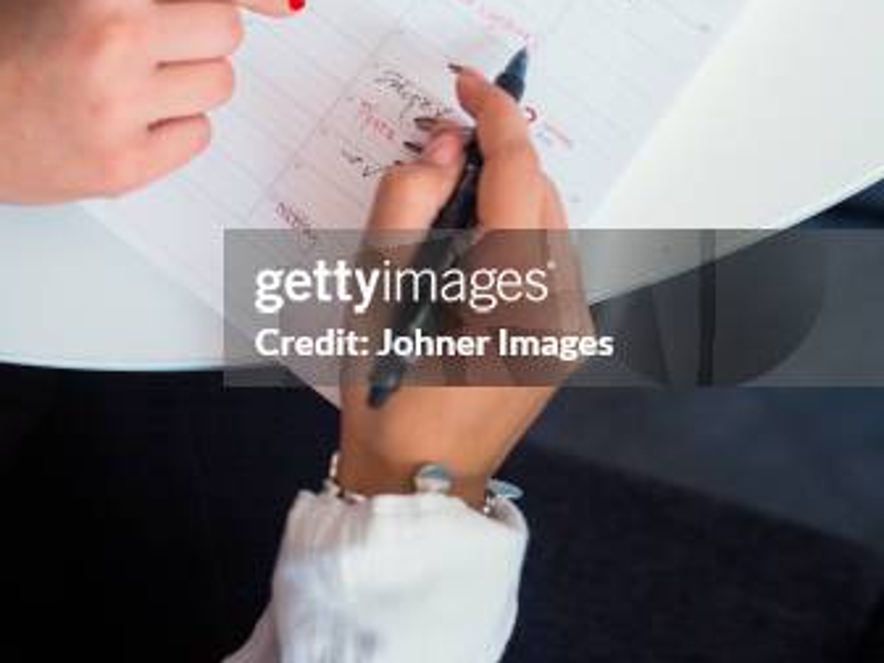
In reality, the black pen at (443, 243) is 10 millimeters wide.
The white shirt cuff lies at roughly 715 millimeters from the camera.
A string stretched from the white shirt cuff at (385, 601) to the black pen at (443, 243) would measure 111 millimeters.
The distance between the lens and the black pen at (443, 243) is 725 millimeters.
